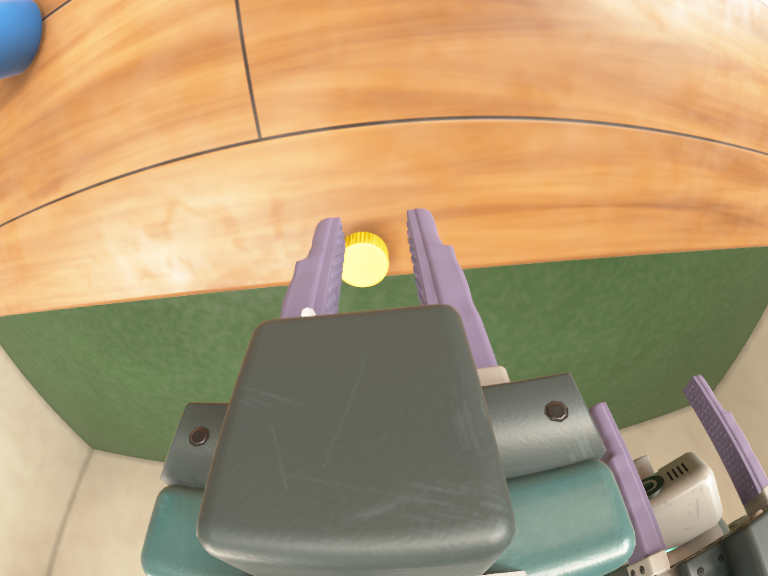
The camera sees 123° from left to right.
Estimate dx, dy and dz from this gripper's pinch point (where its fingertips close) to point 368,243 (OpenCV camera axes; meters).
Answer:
(-0.005, 0.000, 0.052)

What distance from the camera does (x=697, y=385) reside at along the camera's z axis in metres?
0.172

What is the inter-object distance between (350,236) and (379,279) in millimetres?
34

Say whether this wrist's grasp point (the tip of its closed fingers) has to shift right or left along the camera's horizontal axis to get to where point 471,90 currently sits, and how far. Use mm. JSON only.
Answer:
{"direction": "right", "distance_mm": 54}

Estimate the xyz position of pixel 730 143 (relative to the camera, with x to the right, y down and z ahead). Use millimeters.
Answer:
(292, -122, 181)

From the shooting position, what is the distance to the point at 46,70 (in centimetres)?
13.6

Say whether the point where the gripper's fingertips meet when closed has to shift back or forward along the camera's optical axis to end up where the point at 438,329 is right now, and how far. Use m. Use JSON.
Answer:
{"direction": "back", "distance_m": 0.120}

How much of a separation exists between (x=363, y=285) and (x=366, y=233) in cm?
3.4

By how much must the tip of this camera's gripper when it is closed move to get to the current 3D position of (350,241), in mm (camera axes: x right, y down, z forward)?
(-17, -1, 55)

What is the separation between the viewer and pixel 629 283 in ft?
3.981

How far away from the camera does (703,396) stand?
0.541ft

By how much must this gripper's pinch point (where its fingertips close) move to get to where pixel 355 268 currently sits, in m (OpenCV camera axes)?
(-0.014, 0.015, 0.062)

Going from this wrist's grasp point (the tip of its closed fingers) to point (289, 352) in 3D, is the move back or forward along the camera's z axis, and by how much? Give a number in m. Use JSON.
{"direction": "back", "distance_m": 0.121}

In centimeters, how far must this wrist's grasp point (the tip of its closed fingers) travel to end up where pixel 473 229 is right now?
9.2

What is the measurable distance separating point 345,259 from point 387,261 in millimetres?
27

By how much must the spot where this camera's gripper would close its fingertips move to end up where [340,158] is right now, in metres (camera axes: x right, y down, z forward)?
(-0.022, -0.049, 0.034)

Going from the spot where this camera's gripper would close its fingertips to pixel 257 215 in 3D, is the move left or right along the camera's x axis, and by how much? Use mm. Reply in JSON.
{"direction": "left", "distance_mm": 78}

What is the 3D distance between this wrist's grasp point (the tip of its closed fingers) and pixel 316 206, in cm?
6.9

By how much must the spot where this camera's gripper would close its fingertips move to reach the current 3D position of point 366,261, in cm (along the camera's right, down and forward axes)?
(-0.7, 1.1, 5.9)

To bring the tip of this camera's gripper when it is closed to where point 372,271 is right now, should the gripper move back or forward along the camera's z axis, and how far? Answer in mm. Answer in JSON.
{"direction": "forward", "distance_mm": 63}
